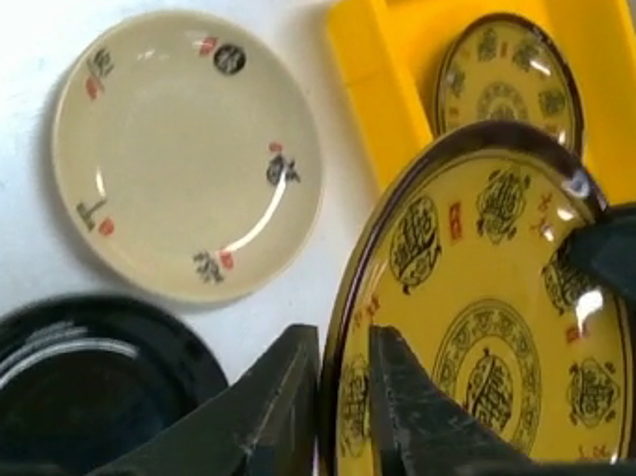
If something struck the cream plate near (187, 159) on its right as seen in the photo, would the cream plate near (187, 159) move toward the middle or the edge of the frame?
The edge.
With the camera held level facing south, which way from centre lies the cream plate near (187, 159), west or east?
East.
